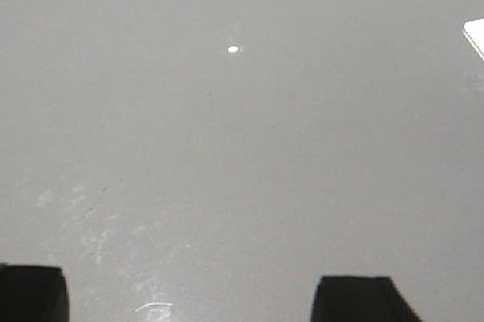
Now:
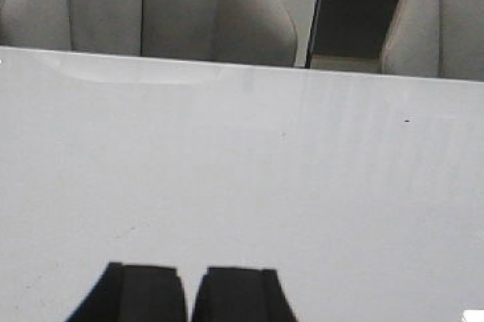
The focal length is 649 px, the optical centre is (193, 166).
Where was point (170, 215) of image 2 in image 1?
[147, 154]
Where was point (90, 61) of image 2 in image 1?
out of view
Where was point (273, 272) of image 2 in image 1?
on the gripper
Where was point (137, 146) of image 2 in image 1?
[91, 55]
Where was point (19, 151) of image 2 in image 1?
out of view
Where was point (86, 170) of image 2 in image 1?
[43, 109]
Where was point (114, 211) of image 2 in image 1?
[85, 164]
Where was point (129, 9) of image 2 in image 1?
out of view
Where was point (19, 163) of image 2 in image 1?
out of view
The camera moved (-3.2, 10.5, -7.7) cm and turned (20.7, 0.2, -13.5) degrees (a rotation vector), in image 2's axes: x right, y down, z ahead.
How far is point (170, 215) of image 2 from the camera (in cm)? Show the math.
Match in image 1: (147, 154)
Lens distortion: small
Without the rotation = (147, 154) rotated by (-20.7, -0.2, 13.5) degrees = (117, 384)
Parallax in y = 384 - 215 = 169 px
Pixels from centre = 384 - 166 = 218 px
Depth = (focal length * move down - pixels from centre * move ahead) / parallax = (649 * 10.5 - 218 * (-7.7)) / 169 = (6814.5 - (-1678.6)) / 169 = 8493.1 / 169 = 50.3 cm
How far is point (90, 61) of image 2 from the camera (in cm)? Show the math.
Match in image 1: out of view, so can't triangulate
Depth ≈ 85.3 cm
